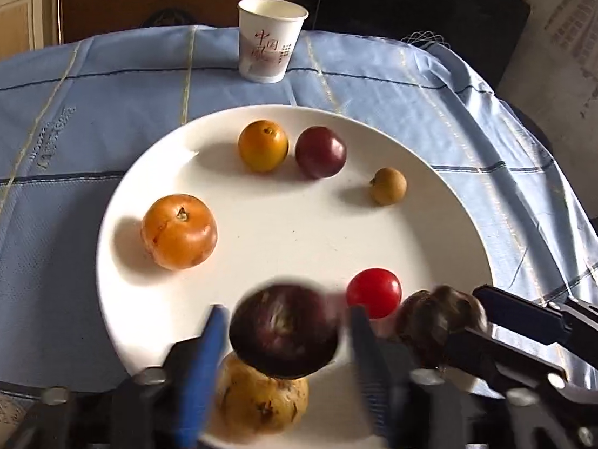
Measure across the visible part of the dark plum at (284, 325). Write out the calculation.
Real size ≈ 3.5 cm
Endpoints: (284, 282), (284, 380)
Size in pixels = 380 − 282 = 98 px
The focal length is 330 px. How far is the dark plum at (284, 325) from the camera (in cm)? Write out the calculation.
Distance = focal length × real size ÷ size in pixels = 330 × 3.5 ÷ 98 = 11.8 cm
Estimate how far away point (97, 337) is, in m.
0.166
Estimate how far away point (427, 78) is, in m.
0.440
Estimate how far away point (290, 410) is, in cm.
12.6
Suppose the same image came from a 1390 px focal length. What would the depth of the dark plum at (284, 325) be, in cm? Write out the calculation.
Distance = focal length × real size ÷ size in pixels = 1390 × 3.5 ÷ 98 = 49.6 cm
